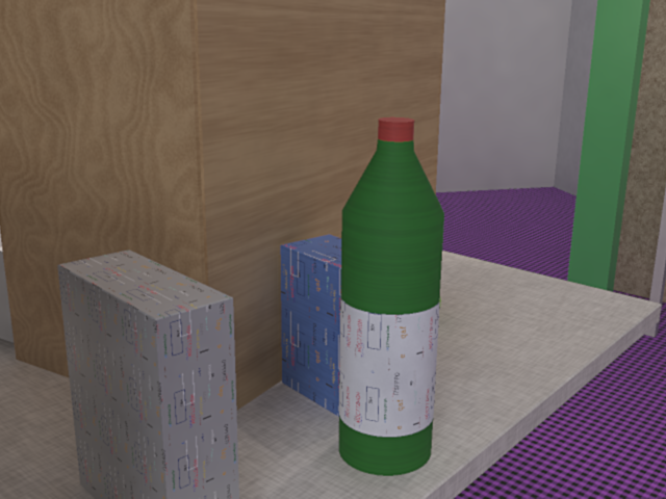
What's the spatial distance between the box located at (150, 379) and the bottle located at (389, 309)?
approx. 8.1 inches
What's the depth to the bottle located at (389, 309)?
approx. 24.8 inches
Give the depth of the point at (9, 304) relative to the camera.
approx. 34.7 inches
